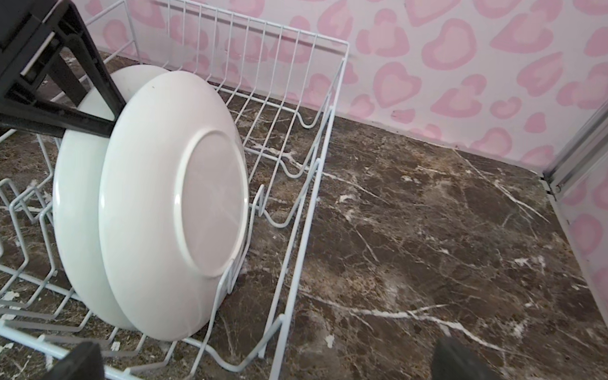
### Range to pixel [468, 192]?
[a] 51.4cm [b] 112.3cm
[a] 51.4cm

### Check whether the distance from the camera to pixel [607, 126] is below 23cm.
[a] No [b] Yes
[a] No

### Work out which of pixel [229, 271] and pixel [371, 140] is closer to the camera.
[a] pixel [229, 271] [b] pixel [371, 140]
[a] pixel [229, 271]

